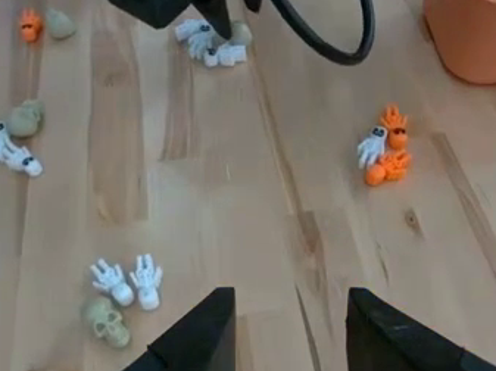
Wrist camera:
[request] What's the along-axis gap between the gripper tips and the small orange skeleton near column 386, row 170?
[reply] Around 22.1 cm.
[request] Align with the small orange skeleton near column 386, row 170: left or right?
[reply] Right.
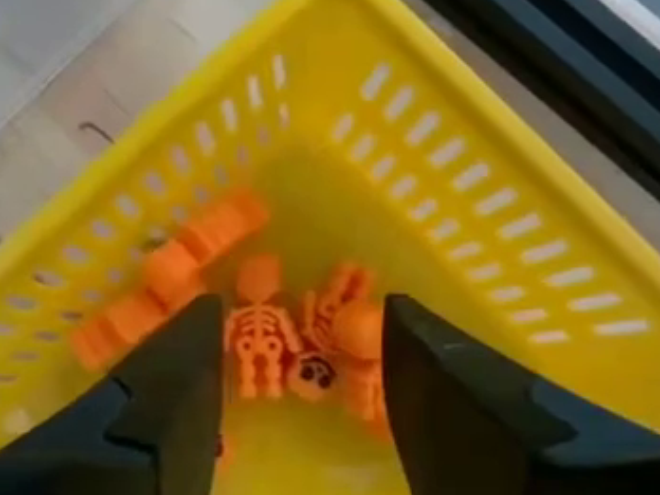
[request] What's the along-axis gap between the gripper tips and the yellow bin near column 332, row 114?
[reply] Around 5.6 cm.
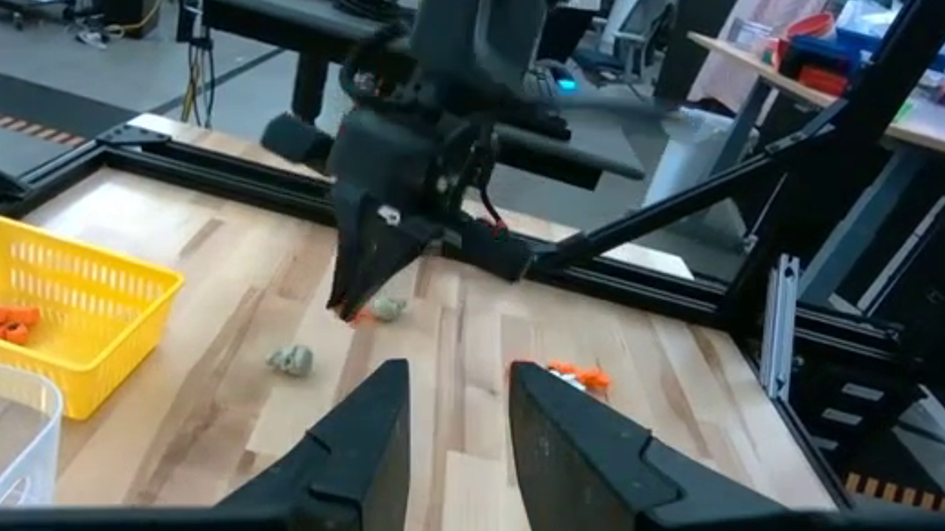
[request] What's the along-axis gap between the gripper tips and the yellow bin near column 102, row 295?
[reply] Around 29.9 cm.
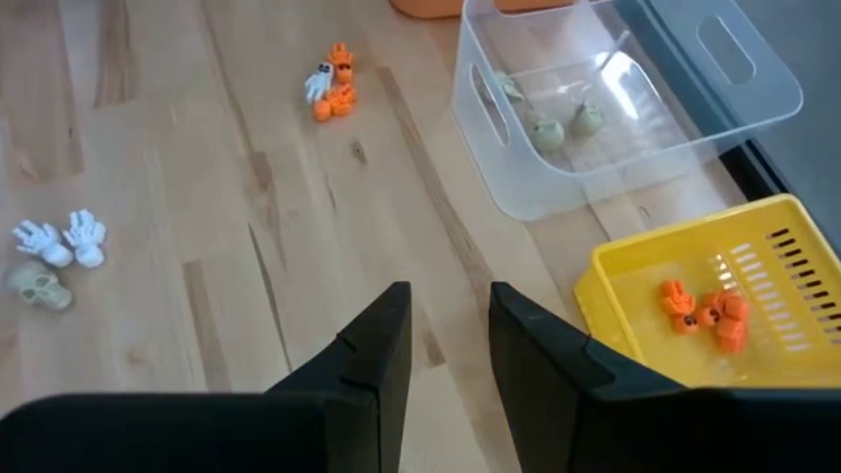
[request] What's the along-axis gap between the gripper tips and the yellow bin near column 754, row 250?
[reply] Around 17.1 cm.
